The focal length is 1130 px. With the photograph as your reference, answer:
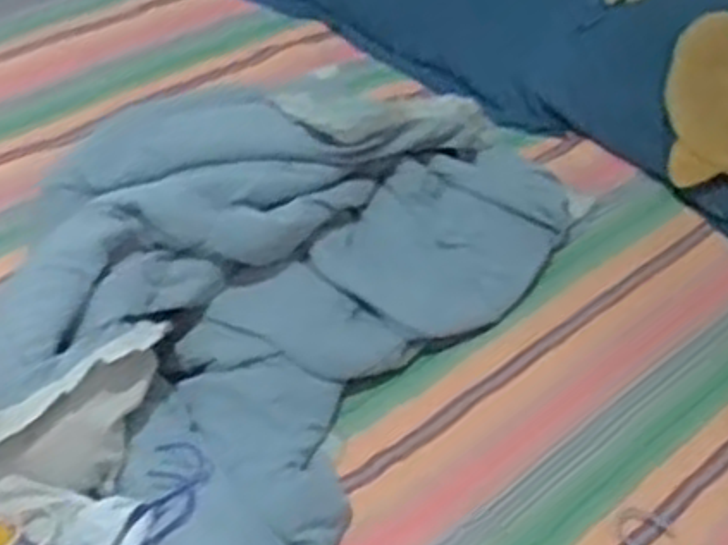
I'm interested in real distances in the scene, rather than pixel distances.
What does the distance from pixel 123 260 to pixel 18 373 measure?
171mm

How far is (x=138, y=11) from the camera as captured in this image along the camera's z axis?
6.848 feet

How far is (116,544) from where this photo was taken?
40.39 inches

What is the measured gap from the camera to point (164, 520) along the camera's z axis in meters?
1.032

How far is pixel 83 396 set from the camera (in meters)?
1.071

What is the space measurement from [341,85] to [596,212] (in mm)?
441

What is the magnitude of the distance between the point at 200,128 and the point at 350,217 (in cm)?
20.5

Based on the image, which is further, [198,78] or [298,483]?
[198,78]

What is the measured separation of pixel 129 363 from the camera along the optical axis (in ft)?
3.671

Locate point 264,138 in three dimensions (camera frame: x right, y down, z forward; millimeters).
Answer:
(-114, -154, 1322)

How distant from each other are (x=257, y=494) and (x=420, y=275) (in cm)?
35.4

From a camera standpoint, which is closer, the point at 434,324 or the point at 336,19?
the point at 434,324

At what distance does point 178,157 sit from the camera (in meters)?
1.345

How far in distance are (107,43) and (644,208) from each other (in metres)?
0.958

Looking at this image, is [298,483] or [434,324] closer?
[298,483]

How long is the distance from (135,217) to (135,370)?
0.158 meters

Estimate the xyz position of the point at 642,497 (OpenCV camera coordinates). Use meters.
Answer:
(0.313, 0.253, 1.248)

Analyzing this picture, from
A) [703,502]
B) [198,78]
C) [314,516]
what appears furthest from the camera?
[198,78]

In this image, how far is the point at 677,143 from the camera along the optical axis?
170.1cm

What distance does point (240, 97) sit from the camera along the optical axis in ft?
4.434

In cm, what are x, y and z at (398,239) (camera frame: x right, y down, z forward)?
(4.2, -3.9, 136.2)

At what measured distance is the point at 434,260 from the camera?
4.452 ft

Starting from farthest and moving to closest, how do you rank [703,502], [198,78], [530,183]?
[198,78], [530,183], [703,502]
